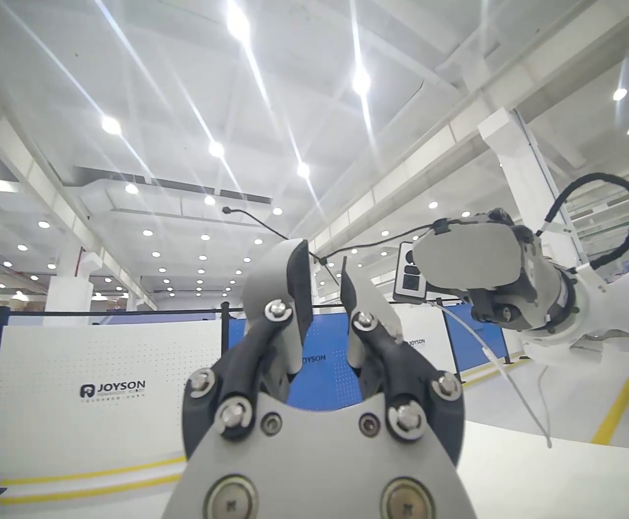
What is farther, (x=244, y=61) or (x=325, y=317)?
(x=244, y=61)

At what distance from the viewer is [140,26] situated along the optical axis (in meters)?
2.985

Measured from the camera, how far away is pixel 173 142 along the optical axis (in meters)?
4.349

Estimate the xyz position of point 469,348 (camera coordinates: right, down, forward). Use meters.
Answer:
(1.955, 1.162, 3.019)

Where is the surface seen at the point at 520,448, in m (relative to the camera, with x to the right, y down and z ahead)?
(0.402, 0.381, 0.427)

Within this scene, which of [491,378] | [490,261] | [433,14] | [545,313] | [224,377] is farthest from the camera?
[433,14]

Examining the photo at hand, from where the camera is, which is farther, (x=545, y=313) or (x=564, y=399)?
(x=564, y=399)

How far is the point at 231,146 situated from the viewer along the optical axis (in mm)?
4648

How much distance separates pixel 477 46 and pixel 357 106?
7.387 ft

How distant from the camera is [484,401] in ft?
7.001

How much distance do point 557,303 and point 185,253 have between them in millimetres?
7605

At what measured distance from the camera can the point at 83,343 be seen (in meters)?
1.542

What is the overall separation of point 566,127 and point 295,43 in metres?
4.948

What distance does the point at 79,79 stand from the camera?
3.301 metres

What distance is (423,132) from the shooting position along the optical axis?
4.944 m

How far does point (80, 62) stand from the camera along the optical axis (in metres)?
3.128

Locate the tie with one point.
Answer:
(256, 221)

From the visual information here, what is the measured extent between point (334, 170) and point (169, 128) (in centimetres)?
338.0
